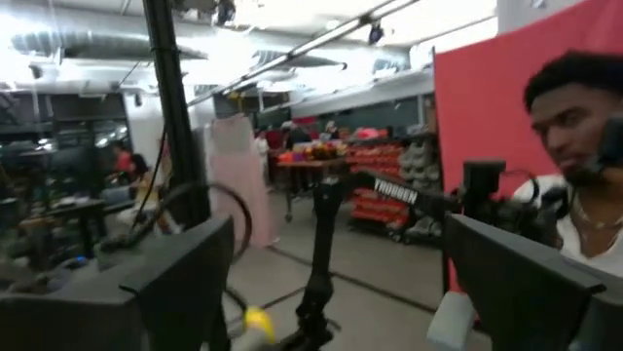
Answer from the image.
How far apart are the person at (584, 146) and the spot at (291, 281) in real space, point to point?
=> 2.66 m
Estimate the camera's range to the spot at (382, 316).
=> 2.25 m
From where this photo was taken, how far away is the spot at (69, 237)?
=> 3.12 m
